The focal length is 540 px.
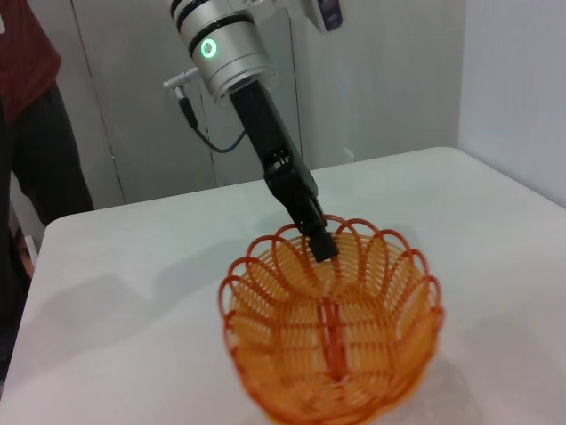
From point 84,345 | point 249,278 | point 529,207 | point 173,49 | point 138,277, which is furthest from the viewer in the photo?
point 173,49

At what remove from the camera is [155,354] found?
465mm

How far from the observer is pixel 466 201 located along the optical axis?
679 mm

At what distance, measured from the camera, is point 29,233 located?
1.996 meters

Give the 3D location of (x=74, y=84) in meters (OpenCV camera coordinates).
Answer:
(-0.698, -0.429, 1.828)

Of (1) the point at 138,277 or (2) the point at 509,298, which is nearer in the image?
(2) the point at 509,298

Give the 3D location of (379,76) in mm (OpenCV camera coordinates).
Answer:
(251, -354, 1402)

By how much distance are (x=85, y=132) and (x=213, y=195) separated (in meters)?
1.341

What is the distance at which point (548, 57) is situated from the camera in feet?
2.057

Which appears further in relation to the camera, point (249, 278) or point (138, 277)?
point (138, 277)

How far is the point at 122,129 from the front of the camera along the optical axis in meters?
1.934

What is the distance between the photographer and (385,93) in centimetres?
138.9

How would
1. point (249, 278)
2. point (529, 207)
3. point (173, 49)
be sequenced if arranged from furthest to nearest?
point (173, 49)
point (529, 207)
point (249, 278)

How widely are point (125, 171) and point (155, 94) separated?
314 mm

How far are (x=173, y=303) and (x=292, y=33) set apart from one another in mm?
1619

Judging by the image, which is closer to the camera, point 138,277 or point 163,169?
point 138,277

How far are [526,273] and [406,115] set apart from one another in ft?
2.732

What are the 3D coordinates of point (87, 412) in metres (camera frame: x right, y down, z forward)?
(-0.147, 0.150, 0.412)

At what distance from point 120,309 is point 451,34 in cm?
85.4

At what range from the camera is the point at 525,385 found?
40.8 centimetres

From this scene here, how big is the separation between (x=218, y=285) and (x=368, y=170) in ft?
1.100

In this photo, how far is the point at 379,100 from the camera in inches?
56.40

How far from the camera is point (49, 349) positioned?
1.569ft
